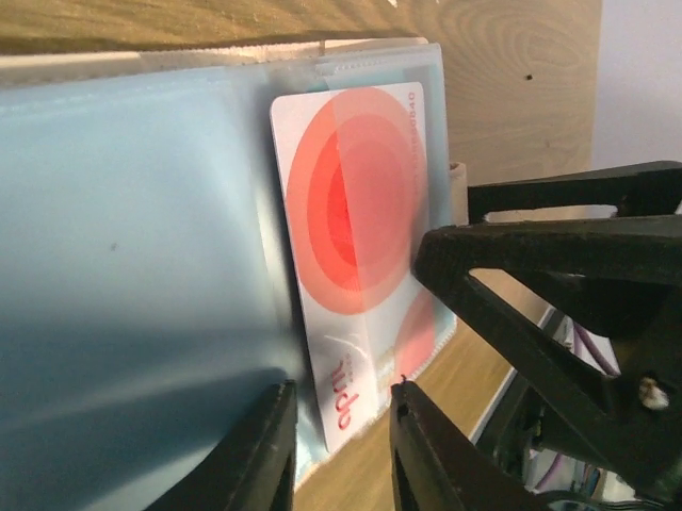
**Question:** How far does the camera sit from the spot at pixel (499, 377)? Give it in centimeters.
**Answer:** 25.6 cm

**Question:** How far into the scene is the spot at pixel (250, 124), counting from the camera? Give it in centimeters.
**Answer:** 7.7 cm

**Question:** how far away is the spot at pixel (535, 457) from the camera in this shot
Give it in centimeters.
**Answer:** 31.5 cm

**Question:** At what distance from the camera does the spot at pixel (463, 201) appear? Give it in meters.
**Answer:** 0.152 m

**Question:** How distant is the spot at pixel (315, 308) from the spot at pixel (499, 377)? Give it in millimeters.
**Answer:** 200 mm

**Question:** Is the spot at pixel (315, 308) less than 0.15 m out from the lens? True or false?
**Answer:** true

